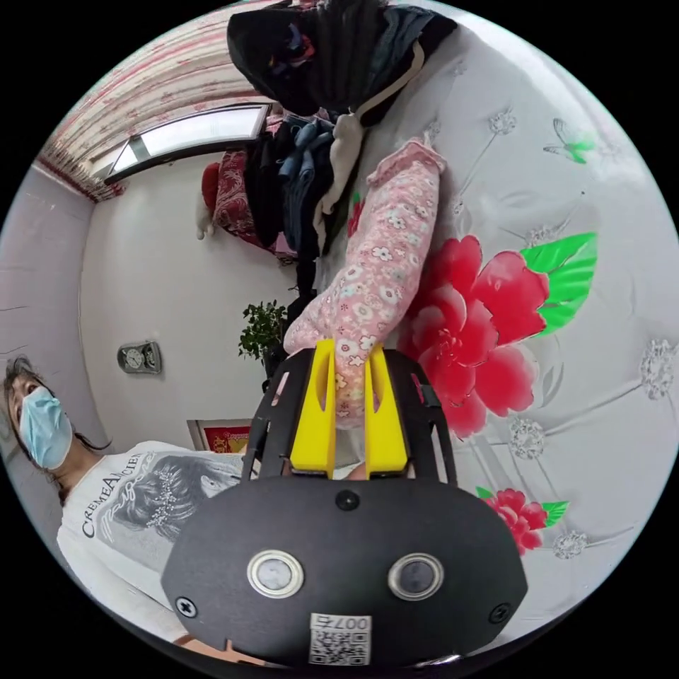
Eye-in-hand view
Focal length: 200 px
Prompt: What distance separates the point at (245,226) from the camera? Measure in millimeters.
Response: 1071

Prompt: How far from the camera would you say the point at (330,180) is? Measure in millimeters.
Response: 426

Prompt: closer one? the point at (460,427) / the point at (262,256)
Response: point at (460,427)

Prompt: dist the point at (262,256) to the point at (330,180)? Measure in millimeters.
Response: 1079

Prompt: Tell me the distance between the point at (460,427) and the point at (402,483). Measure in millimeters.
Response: 152

